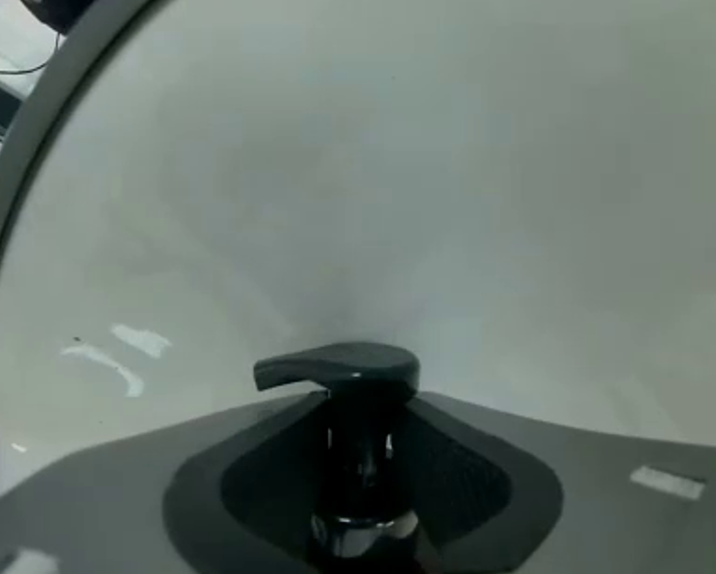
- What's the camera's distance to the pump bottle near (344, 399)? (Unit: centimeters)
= 10.2
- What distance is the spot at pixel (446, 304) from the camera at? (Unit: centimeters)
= 10.0
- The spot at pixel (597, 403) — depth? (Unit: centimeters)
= 10.7
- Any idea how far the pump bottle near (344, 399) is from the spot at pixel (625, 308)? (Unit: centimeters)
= 12.5
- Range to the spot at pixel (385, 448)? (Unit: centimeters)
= 10.3
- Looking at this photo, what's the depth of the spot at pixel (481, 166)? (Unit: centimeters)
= 8.6
